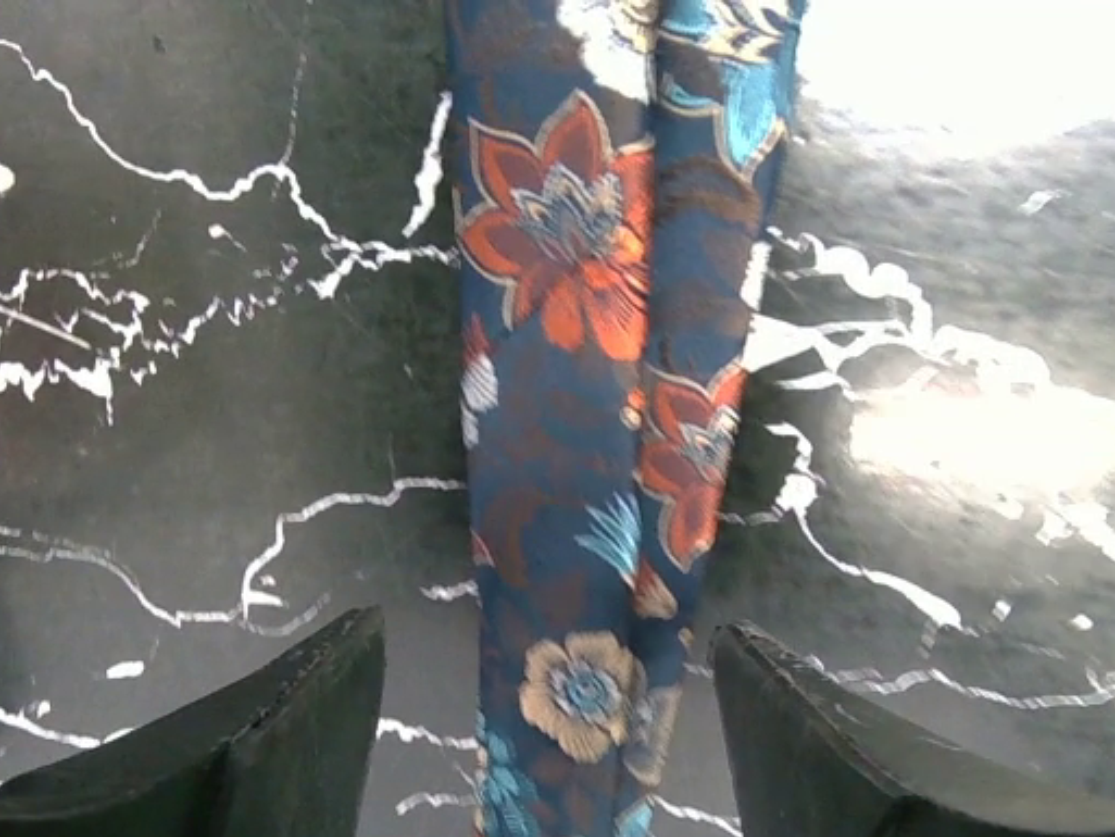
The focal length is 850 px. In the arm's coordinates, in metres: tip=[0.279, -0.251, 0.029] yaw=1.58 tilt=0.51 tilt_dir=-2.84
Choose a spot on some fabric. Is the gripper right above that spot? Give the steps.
Fabric: at (624, 125)
Spot straight below the gripper: (551, 639)
Error right in the image: about 0.010 m
Error up in the image: about 0.082 m
Image right, in the arm's axes = (cos(yaw), sin(yaw)) = (cos(1.58), sin(1.58)) = (-0.009, 1.000)
Image up, in the arm's axes = (-sin(yaw), cos(yaw)) = (-1.000, -0.009)
Move = error right * image right + error up * image up = 0.010 * (-0.009, 1.000) + 0.082 * (-1.000, -0.009) = (-0.082, 0.009) m
Target = tip + move = (0.279, -0.251) + (-0.082, 0.009) = (0.197, -0.242) m
Distance to move = sqrt((-0.082)^2 + 0.009^2) = 0.082 m
Lined up (within 0.02 m)? 0.082 >= 0.02, so no
